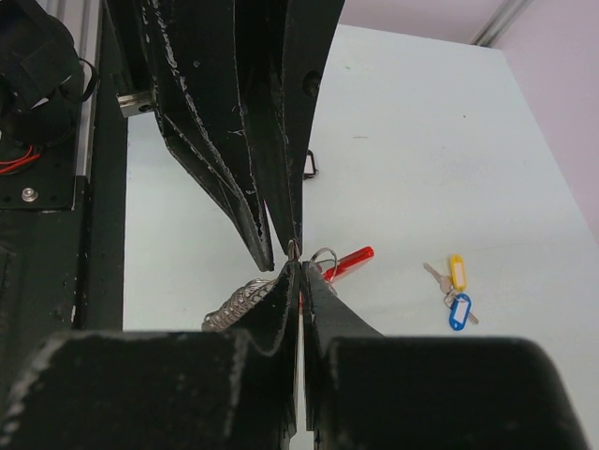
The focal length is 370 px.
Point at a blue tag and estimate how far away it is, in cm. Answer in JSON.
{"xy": [460, 307], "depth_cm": 45.9}
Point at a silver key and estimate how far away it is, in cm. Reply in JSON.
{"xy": [445, 285], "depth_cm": 47.4}
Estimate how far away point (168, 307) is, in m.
0.37
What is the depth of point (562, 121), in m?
0.63
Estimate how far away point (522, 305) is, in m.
0.50
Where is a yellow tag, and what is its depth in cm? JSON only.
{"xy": [459, 269], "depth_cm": 48.1}
